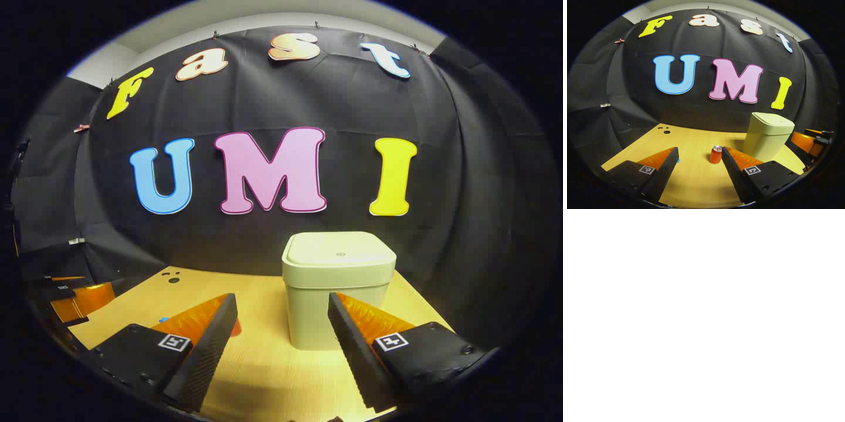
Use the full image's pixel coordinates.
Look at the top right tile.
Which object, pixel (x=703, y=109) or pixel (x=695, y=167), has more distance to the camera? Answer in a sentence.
Pixel (x=703, y=109) is further away.
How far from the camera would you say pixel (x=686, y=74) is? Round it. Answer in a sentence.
The camera is 0.57 meters from pixel (x=686, y=74).
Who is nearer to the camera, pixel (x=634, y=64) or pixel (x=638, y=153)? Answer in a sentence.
Pixel (x=638, y=153) is closer to the camera.
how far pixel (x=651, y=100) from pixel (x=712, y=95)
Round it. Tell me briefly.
About 0.47 meters, straight-line.
